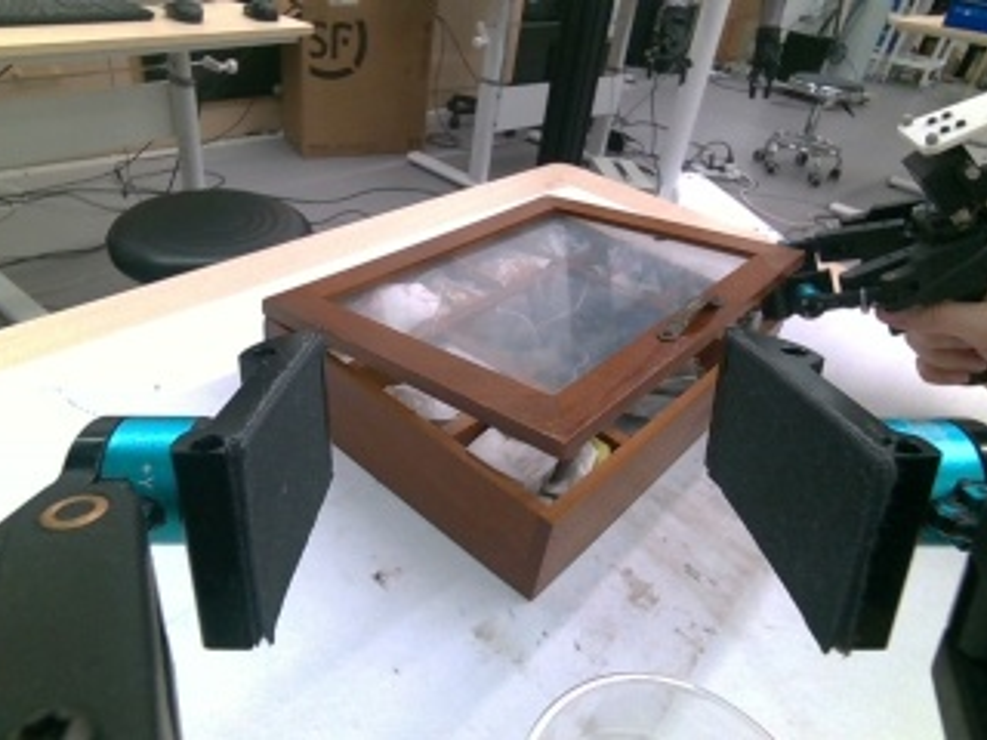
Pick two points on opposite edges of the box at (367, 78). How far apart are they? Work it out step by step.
True span ≈ 55.4 cm
Opposite edges: (282, 78), (427, 78)
Span in the image = 427 − 282 = 145 px
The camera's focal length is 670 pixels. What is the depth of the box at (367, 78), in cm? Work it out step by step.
Distance = focal length × true span / span in the image = 670 × 55.4 / 145 = 256.0 cm
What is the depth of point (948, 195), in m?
0.348
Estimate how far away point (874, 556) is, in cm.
7.2
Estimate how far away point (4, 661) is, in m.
0.049
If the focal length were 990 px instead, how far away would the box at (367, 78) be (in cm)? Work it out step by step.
Distance = focal length × true span / span in the image = 990 × 55.4 / 145 = 378.2 cm
